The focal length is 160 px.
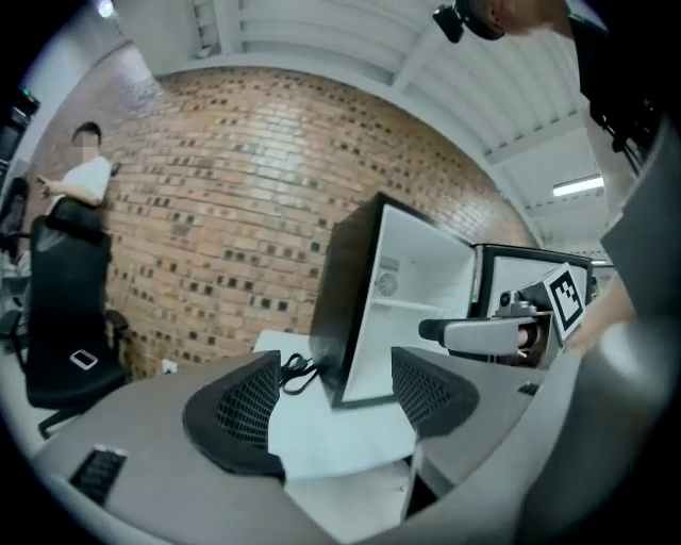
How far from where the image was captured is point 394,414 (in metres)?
0.306

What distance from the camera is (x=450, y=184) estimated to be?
3.568 feet

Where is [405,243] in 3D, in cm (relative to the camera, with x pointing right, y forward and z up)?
(22.4, 50.7, 8.7)

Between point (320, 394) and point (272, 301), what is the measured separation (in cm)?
48.3

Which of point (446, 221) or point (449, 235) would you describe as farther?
point (446, 221)

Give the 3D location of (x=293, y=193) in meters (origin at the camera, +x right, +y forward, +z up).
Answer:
(-0.227, 0.750, 0.384)

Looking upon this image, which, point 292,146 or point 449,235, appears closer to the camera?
point 449,235

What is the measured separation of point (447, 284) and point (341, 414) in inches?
20.68

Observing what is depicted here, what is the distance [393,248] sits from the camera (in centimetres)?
58.0

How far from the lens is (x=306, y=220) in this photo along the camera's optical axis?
0.771m

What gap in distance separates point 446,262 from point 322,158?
81.2 centimetres

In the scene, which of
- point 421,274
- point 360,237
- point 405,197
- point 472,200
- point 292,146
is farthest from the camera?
point 472,200

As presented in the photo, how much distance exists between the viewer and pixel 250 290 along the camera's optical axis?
27.37 inches

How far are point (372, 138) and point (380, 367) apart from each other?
125.2cm

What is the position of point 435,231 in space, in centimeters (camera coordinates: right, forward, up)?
(25.5, 37.9, 9.9)

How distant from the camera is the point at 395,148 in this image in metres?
0.930

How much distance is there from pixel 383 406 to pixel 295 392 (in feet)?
0.757

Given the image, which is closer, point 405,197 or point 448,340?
point 448,340

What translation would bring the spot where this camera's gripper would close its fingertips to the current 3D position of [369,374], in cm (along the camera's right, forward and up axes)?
(8.0, 29.1, -24.1)

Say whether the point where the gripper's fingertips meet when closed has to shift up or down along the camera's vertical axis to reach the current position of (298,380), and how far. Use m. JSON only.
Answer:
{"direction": "down", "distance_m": 0.260}

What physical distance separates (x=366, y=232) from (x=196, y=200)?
862mm

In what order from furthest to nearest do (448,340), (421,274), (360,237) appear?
1. (421,274)
2. (360,237)
3. (448,340)

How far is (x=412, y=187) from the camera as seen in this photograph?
0.959 meters

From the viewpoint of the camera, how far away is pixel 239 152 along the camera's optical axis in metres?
0.668

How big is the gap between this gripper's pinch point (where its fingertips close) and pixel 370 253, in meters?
0.229

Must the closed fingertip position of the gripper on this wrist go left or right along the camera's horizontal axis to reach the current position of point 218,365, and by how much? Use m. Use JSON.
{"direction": "left", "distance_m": 0.063}

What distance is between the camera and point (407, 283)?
23.74 inches
